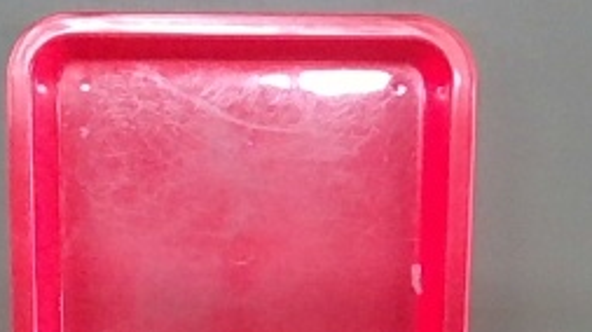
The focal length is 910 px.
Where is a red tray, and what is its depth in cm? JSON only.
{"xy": [235, 291], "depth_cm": 55.4}
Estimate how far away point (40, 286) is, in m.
0.53
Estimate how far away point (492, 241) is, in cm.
55.1
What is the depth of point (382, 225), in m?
0.55
